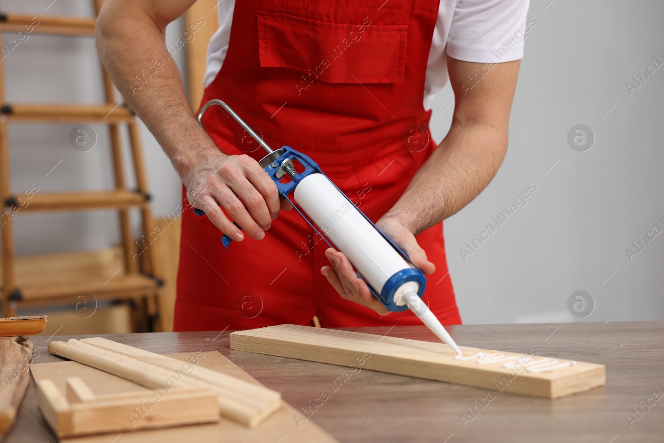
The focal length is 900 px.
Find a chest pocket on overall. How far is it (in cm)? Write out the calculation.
Position in the image: (333, 47)
Opposite edges: (259, 38), (405, 58)
Span in the image = √((405 - 259)² + (58 - 38)²) = 147 px
Real span ≈ 19.2 cm
Depth = focal length · real span / span in the image = 900 · 19.2 / 147 = 117.6 cm
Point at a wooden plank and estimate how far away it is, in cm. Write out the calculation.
Position in the image: (426, 359)
Opposite edges: (230, 335), (604, 383)
Span in the image = √((604 - 230)² + (383 - 335)²) = 377 px
Real span ≈ 39.1 cm
Depth = focal length · real span / span in the image = 900 · 39.1 / 377 = 93.3 cm
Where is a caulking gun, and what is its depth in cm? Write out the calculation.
Position in the image: (345, 229)
Opposite edges: (208, 101), (461, 353)
Span in the image = √((461 - 208)² + (353 - 101)²) = 357 px
Real span ≈ 39.3 cm
Depth = focal length · real span / span in the image = 900 · 39.3 / 357 = 99.1 cm
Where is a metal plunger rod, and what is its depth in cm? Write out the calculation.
Position in the image: (236, 119)
Opposite edges: (205, 104), (274, 149)
Span in the image = √((274 - 205)² + (149 - 104)²) = 82 px
Real span ≈ 10.4 cm
Depth = focal length · real span / span in the image = 900 · 10.4 / 82 = 114.1 cm
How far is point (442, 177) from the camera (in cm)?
117.5
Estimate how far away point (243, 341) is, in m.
1.040
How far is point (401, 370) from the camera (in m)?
0.938
